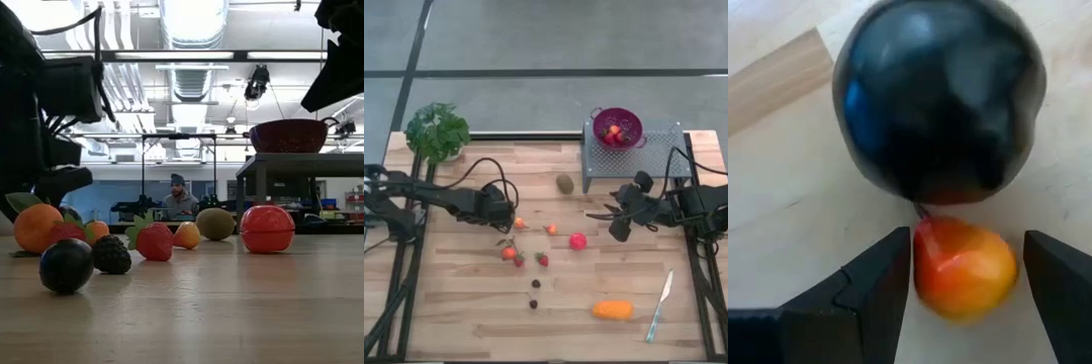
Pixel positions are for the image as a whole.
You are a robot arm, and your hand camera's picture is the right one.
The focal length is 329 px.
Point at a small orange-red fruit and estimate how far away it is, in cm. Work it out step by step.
Position in the image: (925, 268)
Endpoints: (914, 267), (1016, 267)
Size in the image = 1016 - 914 = 102 px
Actual size ≈ 3.1 cm
Distance = focal length · actual size / size in the image = 329 · 3.1 / 102 = 10.0 cm
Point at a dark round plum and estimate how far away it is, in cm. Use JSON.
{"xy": [937, 95], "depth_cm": 6.9}
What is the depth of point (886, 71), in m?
0.069
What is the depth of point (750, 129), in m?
0.125
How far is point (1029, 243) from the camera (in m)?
0.100
